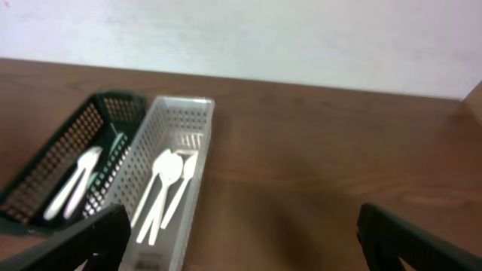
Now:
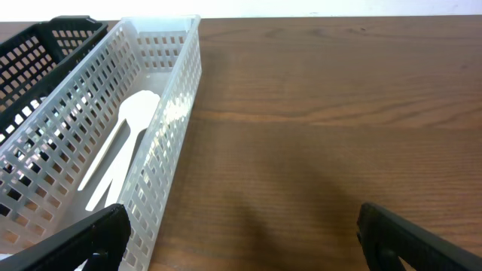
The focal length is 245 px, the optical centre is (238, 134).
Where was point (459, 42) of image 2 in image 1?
[401, 121]
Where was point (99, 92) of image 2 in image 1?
[142, 156]
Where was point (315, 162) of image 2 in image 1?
[285, 217]
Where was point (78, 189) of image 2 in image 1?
[130, 227]
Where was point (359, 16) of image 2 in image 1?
[334, 87]
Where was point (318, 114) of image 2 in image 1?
[291, 179]
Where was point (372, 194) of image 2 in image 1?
[317, 242]
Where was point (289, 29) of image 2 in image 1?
[279, 96]
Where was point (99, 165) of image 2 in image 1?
[142, 210]
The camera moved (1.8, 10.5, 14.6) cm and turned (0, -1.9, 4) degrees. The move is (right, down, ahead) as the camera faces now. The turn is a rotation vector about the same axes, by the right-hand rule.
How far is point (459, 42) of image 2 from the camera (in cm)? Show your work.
Same point in image 1: (401, 121)
Lens distortion: small
Corrected for the turn = (401, 121) rotated by (0, 1.9, -4) degrees = (412, 109)
Parallax in y = 109 - 42 = 67 px
Pixels from centre = 109 - 134 = -25 px
Depth = (focal length * move down - pixels from centre * move ahead) / parallax = (245 * 10.5 - (-25) * 14.6) / 67 = (2572.5 - (-365)) / 67 = 2937.5 / 67 = 43.8 cm
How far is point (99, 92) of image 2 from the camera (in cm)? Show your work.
Same point in image 1: (142, 156)
Lens distortion: small
Corrected for the turn = (142, 156) rotated by (0, 1.9, -4) degrees = (153, 162)
Parallax in y = 162 - 92 = 70 px
Pixels from centre = 162 - 134 = 28 px
Depth = (focal length * move down - pixels from centre * move ahead) / parallax = (245 * 10.5 - 28 * 14.6) / 70 = (2572.5 - 408.8) / 70 = 2163.7 / 70 = 30.9 cm
